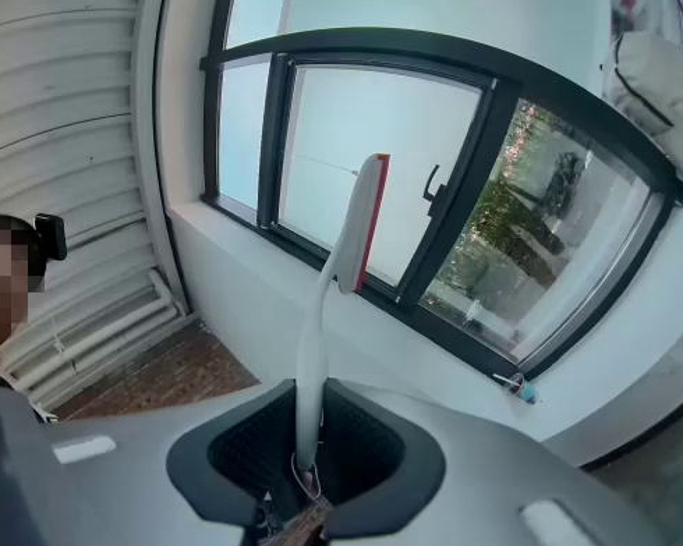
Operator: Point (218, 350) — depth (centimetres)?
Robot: 155.7 centimetres
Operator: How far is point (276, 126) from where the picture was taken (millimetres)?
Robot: 815 millimetres
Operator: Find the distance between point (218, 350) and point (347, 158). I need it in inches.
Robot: 69.2 inches
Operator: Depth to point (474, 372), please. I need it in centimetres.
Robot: 70.5 centimetres
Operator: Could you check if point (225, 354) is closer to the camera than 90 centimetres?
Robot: Nope
